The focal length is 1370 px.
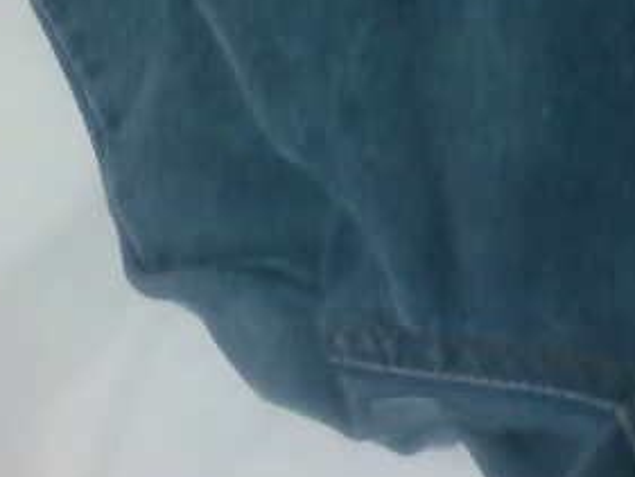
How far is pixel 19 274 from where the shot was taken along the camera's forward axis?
17.56 inches

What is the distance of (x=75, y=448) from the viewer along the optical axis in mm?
419

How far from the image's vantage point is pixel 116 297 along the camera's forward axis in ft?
1.360

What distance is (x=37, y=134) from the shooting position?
445 millimetres

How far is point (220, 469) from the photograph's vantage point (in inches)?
14.90

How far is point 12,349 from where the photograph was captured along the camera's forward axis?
44.4 cm

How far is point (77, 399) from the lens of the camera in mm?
421

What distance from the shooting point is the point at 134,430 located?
15.83 inches
